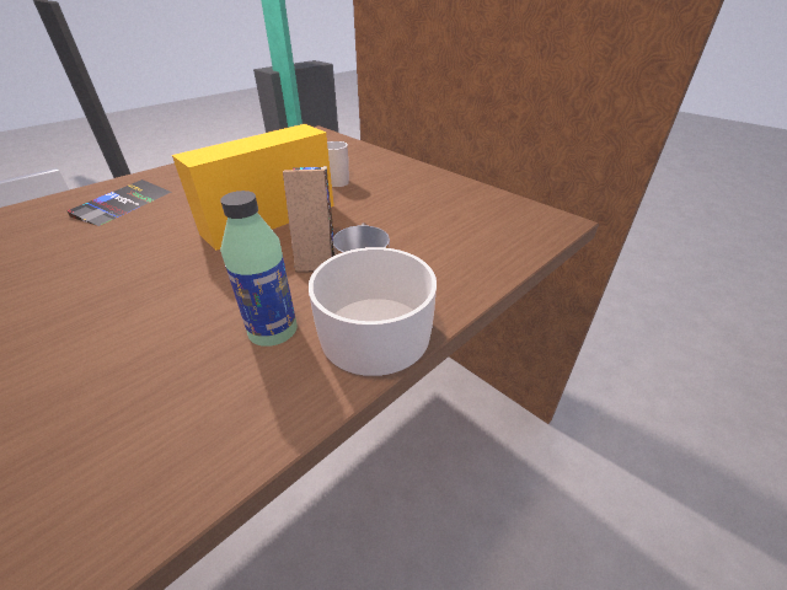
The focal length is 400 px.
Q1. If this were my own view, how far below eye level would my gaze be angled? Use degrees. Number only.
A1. 39

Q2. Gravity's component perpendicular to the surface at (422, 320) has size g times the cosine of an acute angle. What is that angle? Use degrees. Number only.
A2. 89

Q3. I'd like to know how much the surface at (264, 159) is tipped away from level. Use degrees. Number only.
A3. 90

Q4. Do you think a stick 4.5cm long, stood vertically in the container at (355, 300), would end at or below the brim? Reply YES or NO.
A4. YES.

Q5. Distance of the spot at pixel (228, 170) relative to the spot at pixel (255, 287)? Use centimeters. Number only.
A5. 24.6

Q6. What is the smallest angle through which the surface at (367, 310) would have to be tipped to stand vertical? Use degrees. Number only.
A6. 90

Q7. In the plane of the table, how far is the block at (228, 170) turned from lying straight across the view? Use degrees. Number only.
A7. 43

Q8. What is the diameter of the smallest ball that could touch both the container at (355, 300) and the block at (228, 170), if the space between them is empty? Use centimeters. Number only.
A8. 22.7

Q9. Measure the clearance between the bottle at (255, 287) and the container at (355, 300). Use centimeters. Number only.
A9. 2.6

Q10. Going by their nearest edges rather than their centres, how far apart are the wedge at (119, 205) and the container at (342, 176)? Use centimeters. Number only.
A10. 28.8

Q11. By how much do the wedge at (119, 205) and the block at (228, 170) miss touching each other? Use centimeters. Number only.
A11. 17.0

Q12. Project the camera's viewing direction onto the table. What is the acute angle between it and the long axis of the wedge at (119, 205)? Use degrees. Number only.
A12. 26

